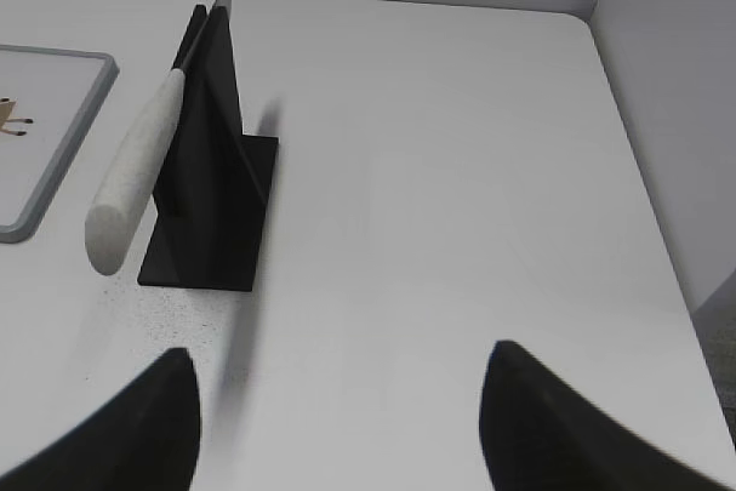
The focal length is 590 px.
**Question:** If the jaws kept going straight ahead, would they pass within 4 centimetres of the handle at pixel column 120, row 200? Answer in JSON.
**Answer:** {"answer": false}

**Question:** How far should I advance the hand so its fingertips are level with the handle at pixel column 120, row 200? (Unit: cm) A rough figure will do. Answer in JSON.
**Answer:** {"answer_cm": 15}

